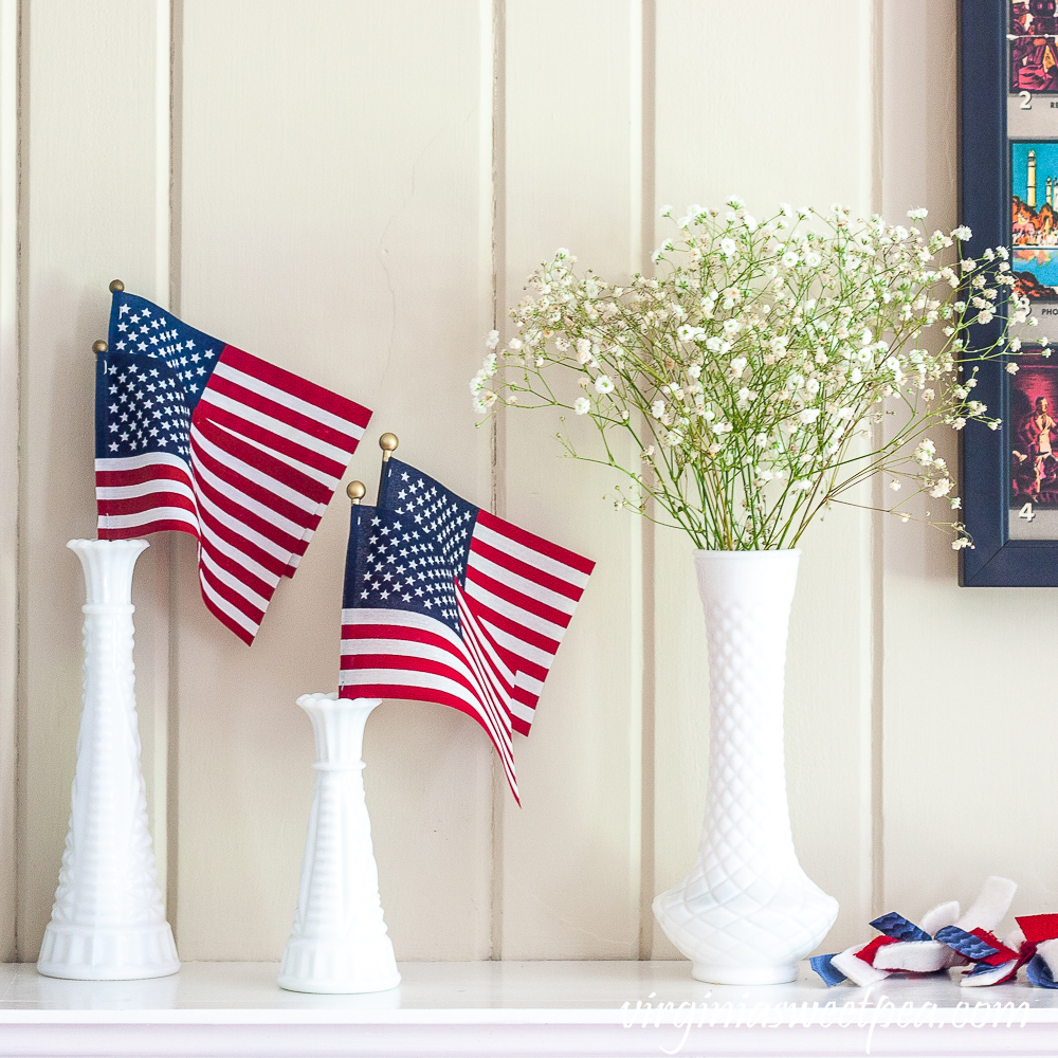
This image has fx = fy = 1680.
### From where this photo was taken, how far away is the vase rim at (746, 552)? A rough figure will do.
86 cm

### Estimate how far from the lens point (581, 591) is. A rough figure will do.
92 cm

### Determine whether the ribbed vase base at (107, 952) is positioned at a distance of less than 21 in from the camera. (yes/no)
no

